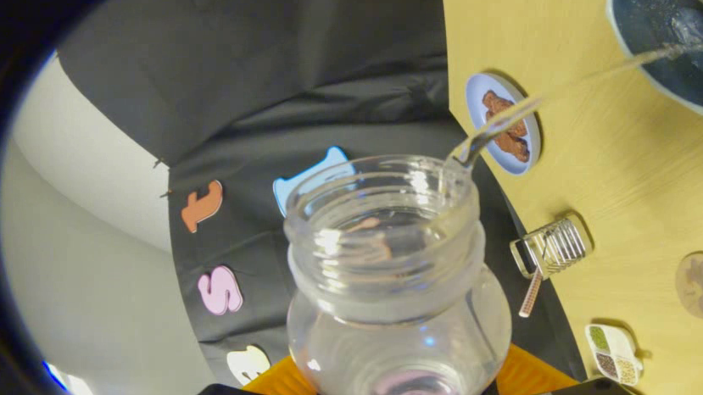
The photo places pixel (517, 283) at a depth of 57.0 cm.
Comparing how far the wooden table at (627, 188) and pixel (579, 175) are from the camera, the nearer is the wooden table at (627, 188).
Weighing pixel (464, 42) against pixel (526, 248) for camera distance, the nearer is pixel (526, 248).
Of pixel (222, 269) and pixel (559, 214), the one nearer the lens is pixel (559, 214).
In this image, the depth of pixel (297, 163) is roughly 97.9 cm.
